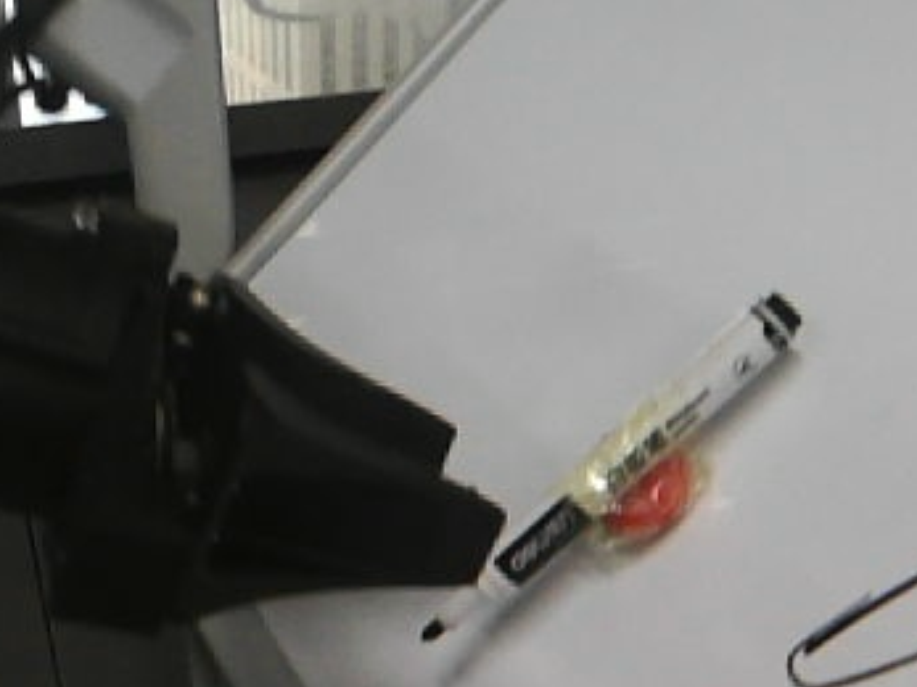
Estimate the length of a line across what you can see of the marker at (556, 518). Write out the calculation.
Real size ≈ 13.7 cm
Endpoints: (423, 640), (791, 306)
Apparent size = √((791 - 423)² + (640 - 306)²) = 497 px
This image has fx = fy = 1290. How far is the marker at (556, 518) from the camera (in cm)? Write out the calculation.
Depth = focal length × real size / apparent size = 1290 × 13.7 / 497 = 35.6 cm
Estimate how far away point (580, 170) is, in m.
0.47
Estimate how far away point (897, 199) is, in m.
0.38
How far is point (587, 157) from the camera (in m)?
0.47
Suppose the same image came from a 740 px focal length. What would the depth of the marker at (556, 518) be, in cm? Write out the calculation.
Depth = focal length × real size / apparent size = 740 × 13.7 / 497 = 20.4 cm
